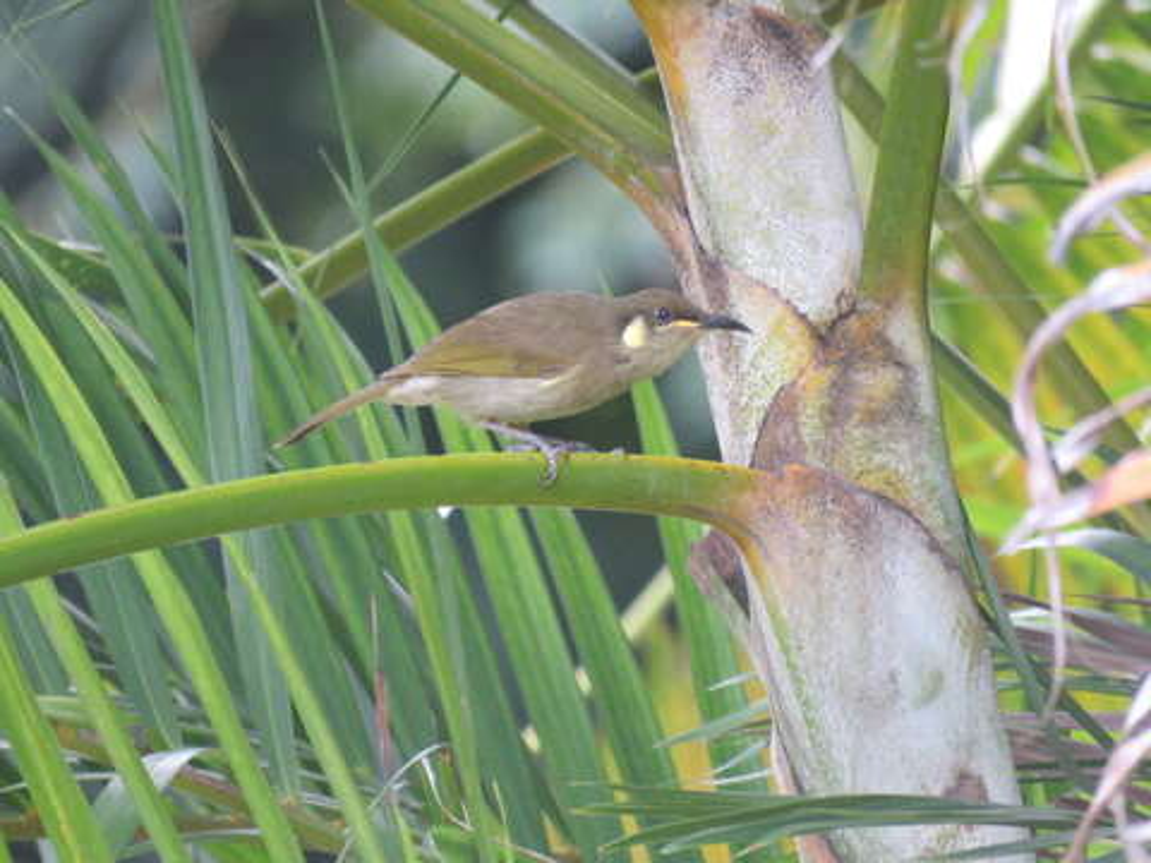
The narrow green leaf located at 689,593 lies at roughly 84.6 centimeters from the camera.
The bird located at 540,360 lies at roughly 97.0 centimeters from the camera.
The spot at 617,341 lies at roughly 97.4 centimeters from the camera.
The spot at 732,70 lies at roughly 72.3 centimeters from the camera.
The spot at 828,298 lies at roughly 71.9 centimeters from the camera.
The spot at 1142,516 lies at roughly 82.7 centimeters from the camera.
